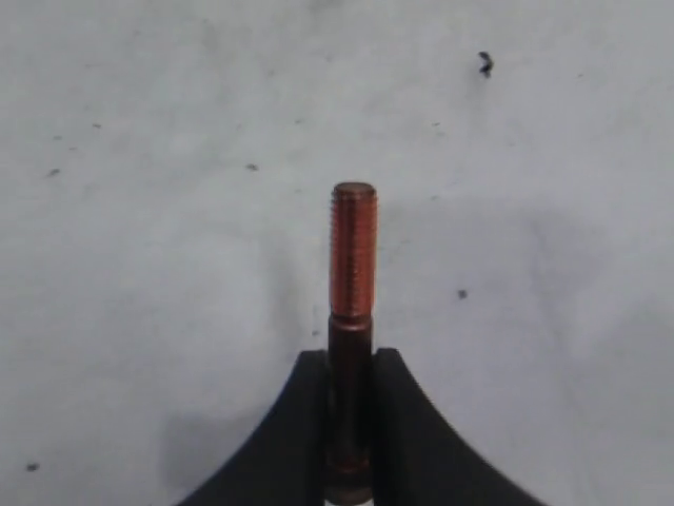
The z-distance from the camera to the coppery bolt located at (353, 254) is 10cm.
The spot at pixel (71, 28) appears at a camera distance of 15cm.
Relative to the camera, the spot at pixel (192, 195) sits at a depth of 16cm.
